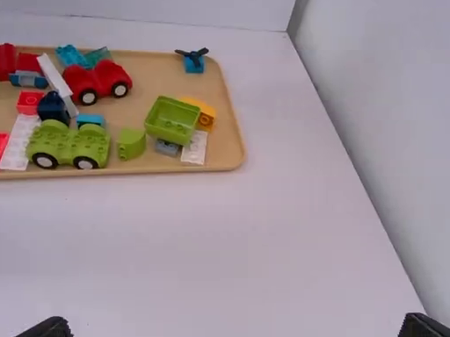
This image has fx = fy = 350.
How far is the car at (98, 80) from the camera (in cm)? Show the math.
Actual size ≈ 8.5 cm
Opposite edges: (71, 87), (127, 73)
Size in pixels = sqrt((127 - 71)^2 + (87 - 73)^2) = 58 px
Distance = focal length * actual size / size in pixels = 350 * 8.5 / 58 = 51.3 cm
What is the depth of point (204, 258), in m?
0.409
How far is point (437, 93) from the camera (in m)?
0.424
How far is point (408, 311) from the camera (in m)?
0.424
